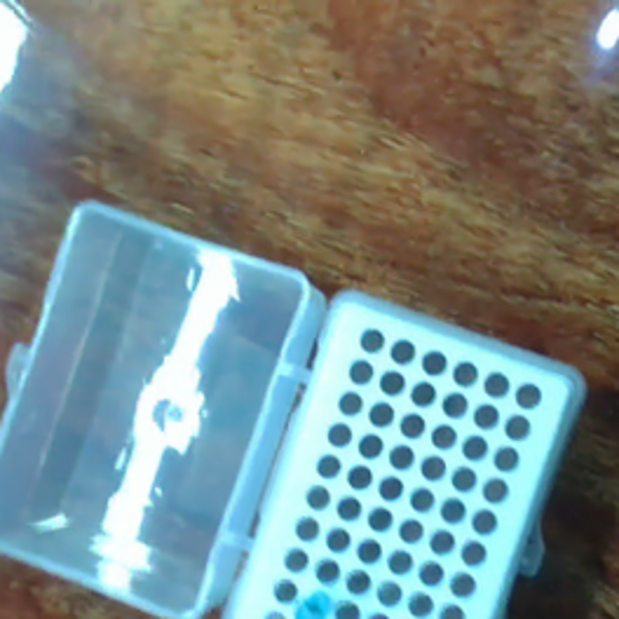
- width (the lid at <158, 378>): 10 centimetres
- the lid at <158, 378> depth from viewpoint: 39 centimetres
